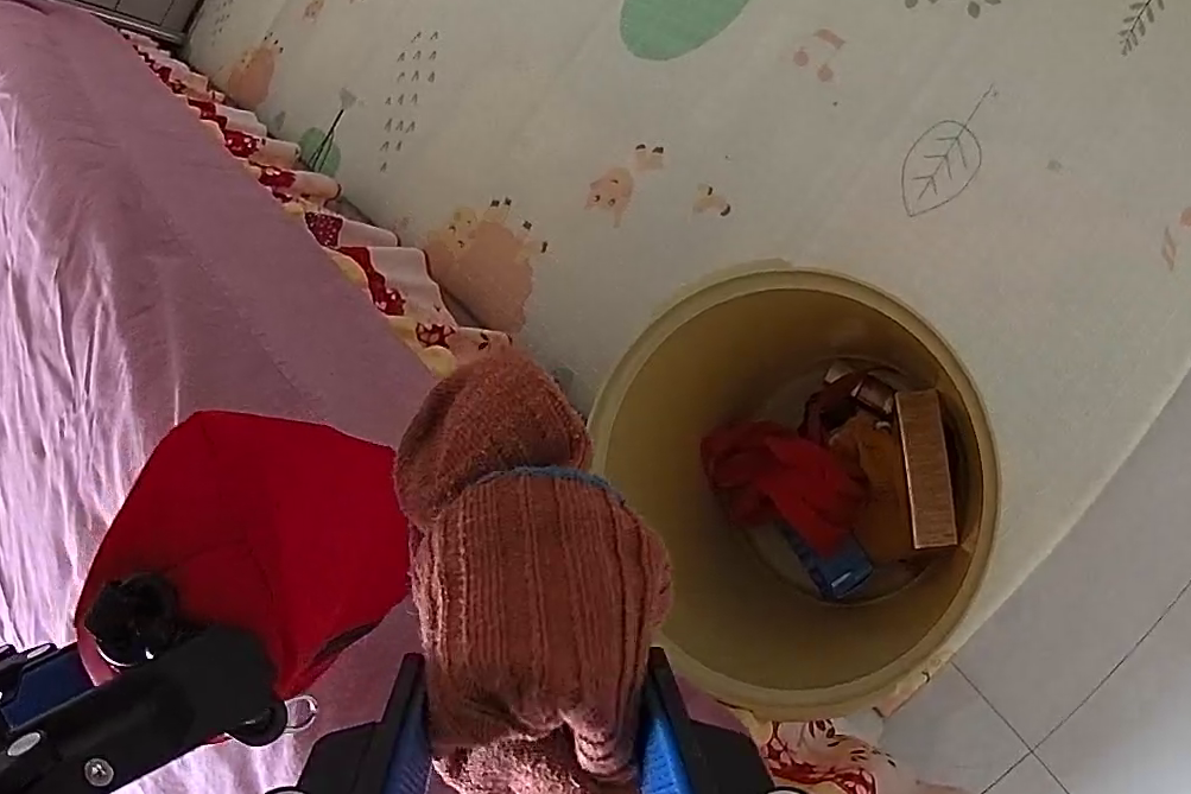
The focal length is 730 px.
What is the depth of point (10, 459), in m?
0.567
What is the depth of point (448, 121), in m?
0.904
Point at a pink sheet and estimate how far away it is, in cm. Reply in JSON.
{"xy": [112, 279], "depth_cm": 45.6}
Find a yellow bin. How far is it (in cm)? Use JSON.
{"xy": [745, 348], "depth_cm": 56.6}
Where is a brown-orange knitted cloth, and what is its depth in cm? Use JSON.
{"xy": [540, 584], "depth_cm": 10.8}
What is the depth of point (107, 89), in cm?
75.4
